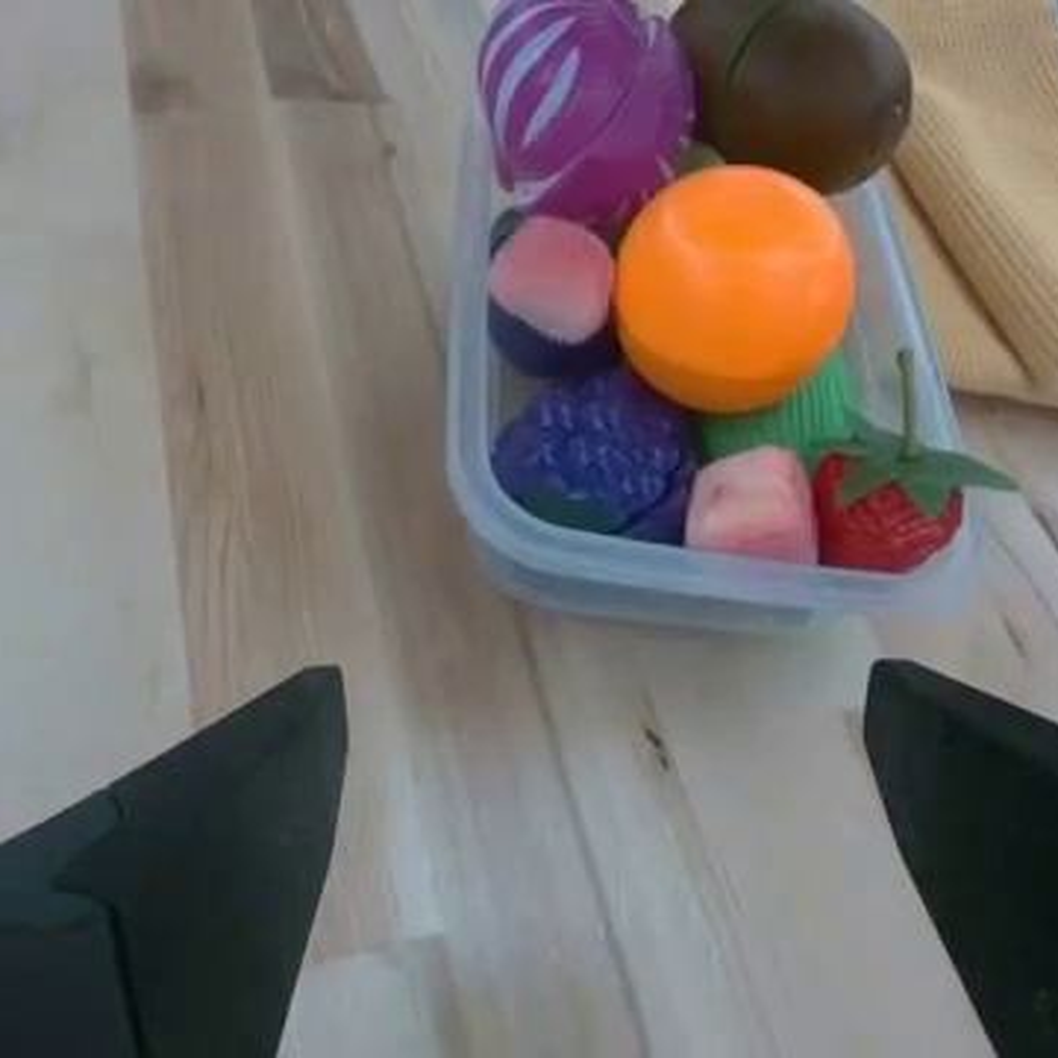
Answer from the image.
How wide should I open the fingers to get around the orange? Answer in mm. No need to be exact.
49
How much distance separates the camera from the strawberry? Answer in mm. No need to be exact.
194
Say the depth of the orange. Answer in mm. No need to be exact.
196
Estimate the camera's range to the brown kiwi. Answer in mm. No need to be exact.
222
